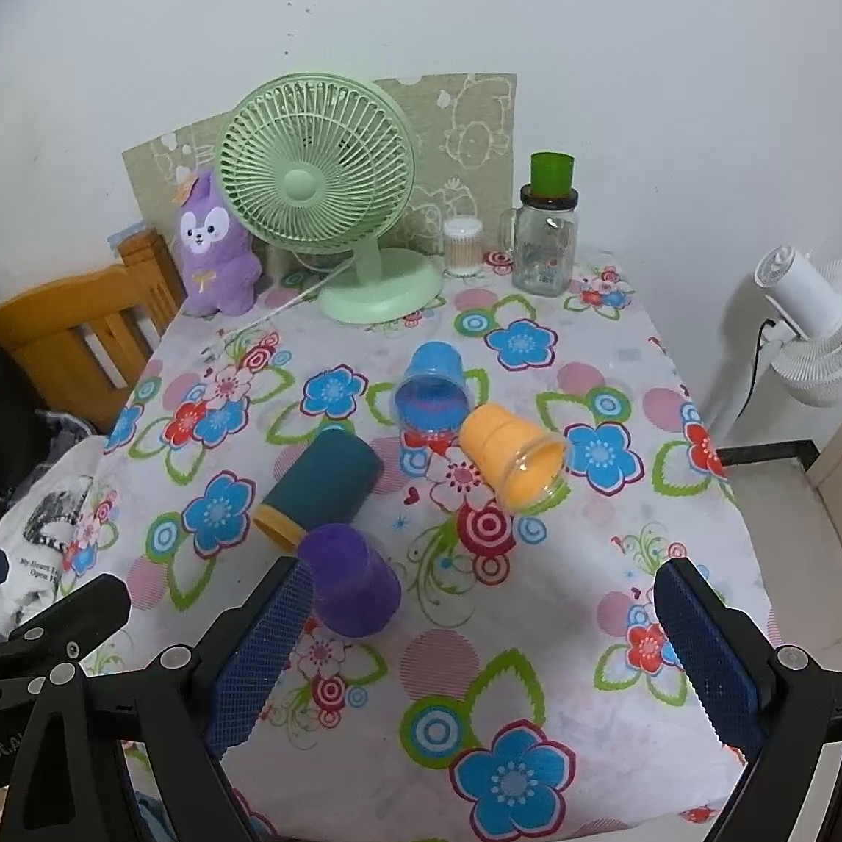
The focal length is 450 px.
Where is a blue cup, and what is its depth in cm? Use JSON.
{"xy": [431, 401], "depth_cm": 43.3}
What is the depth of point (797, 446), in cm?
125.5
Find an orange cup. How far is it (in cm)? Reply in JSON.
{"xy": [516, 454], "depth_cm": 34.2}
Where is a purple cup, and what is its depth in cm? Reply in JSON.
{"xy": [358, 590], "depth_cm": 26.7}
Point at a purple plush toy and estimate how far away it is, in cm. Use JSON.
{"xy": [219, 265], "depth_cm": 52.4}
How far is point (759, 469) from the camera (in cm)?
128.4
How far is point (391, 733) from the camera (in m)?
0.268
